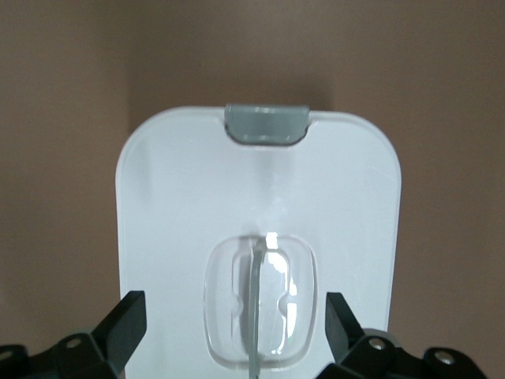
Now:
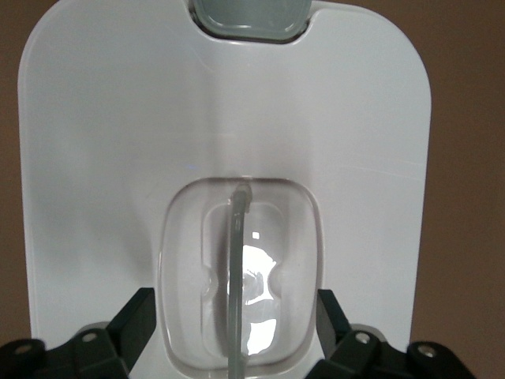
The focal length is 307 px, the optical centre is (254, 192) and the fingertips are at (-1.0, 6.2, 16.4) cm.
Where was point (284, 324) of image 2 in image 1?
[289, 334]
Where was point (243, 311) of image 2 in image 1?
[259, 324]
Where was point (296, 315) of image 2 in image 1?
[298, 328]
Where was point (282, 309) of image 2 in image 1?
[288, 324]
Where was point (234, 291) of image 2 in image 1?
[254, 311]
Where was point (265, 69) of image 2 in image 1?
[276, 163]
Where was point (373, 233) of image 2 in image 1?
[355, 274]
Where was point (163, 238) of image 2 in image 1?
[207, 275]
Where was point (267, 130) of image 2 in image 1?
[278, 204]
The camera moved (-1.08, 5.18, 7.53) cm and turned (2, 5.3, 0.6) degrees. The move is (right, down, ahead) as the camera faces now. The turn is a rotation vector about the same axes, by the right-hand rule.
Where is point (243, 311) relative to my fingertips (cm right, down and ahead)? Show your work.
Same point in image 1: (259, 324)
Lens distortion: small
With the camera's turn undone = (259, 324) rotated by (-2, -5.3, -0.6) degrees = (232, 337)
Shift in y = 337 − 311 = 26 px
Pixels from centre = 337 − 192 = 145 px
Depth = (focal length × move down − pixels from centre × move ahead) ÷ shift = (307 × 5.18 − 145 × 7.53) ÷ 26 = (1590.26 − 1091.85) ÷ 26 = 498.41 ÷ 26 = 19.2 cm
Right of the camera = (x − centre x) × depth ÷ focal length = (243 − 254) × 19.2 ÷ 307 = -0.7 cm
Down from the camera = (y − centre y) × depth ÷ focal length = (311 − 192) × 19.2 ÷ 307 = 7.4 cm
Offset = (right, down, depth) − fingertips = (-0.7, 7.4, 19.2) − (-1.0, 6.2, 16.4) = (0.3, 1.2, 2.8) cm
Between the fingers? no
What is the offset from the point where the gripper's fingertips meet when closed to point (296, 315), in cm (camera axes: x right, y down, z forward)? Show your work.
Same point in image 1: (298, 328)
Lens distortion: small
With the camera's turn undone = (298, 328) rotated by (-2, -5.3, -0.6) degrees = (271, 339)
Shift in x = 271 − 296 = -25 px
Pixels from centre = 271 − 254 = 17 px
Depth = (focal length × move right − pixels from centre × move ahead) ÷ shift = (307 × (-1.08) − 17 × 7.53) ÷ (-25) = (-331.56 − 128.01) ÷ (-25) = -459.57 ÷ (-25) = 18.4 cm
Right of the camera = (x − centre x) × depth ÷ focal length = (296 − 254) × 18.4 ÷ 307 = 2.5 cm
Down from the camera = (y − centre y) × depth ÷ focal length = (315 − 192) × 18.4 ÷ 307 = 7.4 cm
Offset = (right, down, depth) − fingertips = (2.5, 7.4, 18.4) − (-1.0, 6.2, 16.4) = (3.5, 1.2, 2.0) cm
Between the fingers? no
